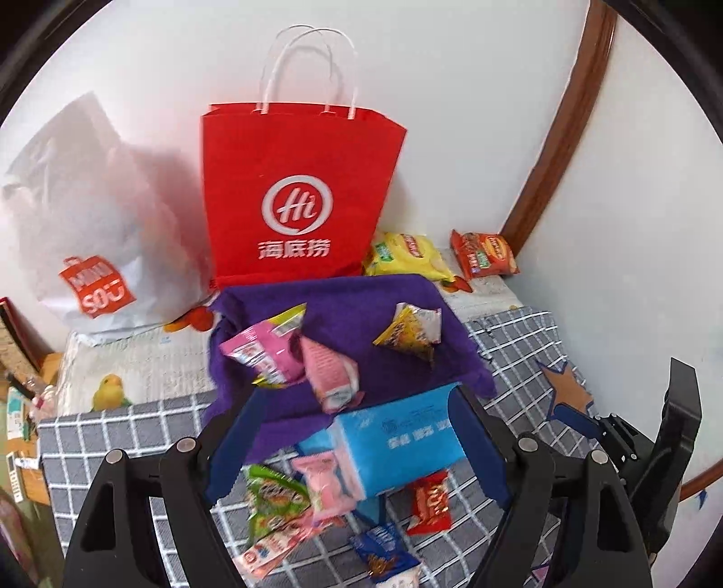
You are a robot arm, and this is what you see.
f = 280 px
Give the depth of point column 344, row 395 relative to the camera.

~27.4 cm

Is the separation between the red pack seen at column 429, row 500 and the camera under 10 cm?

nope

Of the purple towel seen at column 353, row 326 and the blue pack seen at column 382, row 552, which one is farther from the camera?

the purple towel

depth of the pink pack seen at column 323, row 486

~22.0 cm

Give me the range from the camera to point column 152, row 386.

~26.8 cm

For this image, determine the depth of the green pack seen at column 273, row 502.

~19.2 cm

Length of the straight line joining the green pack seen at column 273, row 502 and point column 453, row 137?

~58.3 cm

